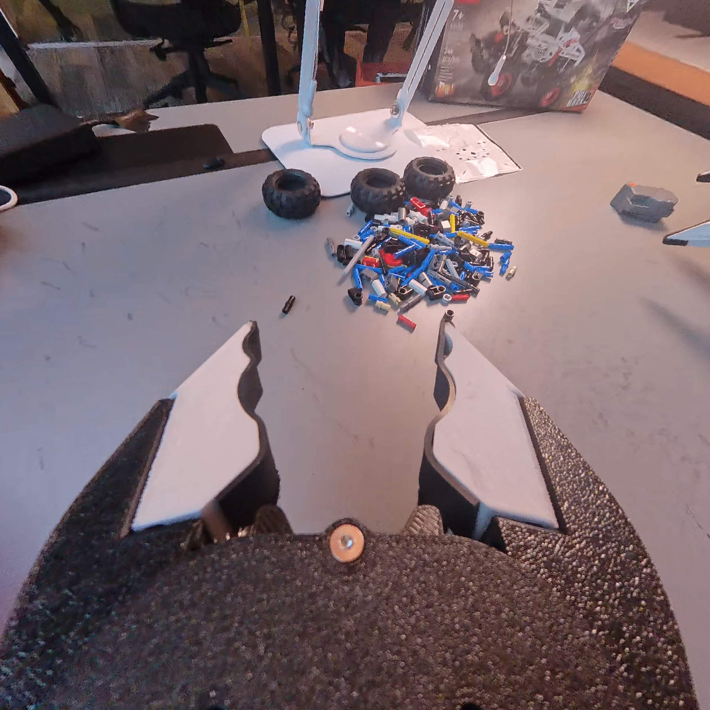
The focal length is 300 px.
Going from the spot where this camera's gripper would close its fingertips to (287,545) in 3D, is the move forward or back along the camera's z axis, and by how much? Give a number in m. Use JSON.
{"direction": "back", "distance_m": 0.101}

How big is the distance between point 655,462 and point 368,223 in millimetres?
287

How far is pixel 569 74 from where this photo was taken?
0.45 m

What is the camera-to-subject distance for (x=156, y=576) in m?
0.05

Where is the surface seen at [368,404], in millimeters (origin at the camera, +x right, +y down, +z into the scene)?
(9, 33, 200)

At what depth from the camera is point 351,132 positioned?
0.38 metres

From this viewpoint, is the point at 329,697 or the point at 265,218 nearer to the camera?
the point at 329,697

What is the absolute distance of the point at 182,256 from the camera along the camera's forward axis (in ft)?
0.86

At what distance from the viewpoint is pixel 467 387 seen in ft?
0.31

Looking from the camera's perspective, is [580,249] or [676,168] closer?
[580,249]

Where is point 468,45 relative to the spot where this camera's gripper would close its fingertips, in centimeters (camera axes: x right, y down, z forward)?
(16.1, -42.5, 27.1)

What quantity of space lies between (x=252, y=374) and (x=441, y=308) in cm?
18.9

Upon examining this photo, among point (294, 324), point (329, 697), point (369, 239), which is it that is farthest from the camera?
point (369, 239)

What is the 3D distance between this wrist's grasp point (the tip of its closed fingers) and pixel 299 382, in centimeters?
7.3

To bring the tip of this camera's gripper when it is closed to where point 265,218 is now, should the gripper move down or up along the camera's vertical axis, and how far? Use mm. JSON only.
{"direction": "up", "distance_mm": 122}

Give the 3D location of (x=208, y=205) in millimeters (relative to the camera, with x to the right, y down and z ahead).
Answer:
(-148, -151, 302)

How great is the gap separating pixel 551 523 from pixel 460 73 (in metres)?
0.61

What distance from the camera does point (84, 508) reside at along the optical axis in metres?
0.06

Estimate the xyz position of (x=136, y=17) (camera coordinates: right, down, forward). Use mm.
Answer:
(-1057, -1632, 1442)

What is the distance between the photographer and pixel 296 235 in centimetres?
28.8

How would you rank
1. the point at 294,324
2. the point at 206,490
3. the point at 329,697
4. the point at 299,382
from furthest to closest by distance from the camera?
the point at 294,324 > the point at 299,382 > the point at 206,490 > the point at 329,697

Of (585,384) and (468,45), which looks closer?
(585,384)

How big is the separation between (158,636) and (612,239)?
0.44 metres

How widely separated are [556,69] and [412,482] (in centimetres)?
62.9

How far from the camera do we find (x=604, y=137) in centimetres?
45.7

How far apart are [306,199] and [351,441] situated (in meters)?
0.23

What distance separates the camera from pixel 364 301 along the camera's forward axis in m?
0.25
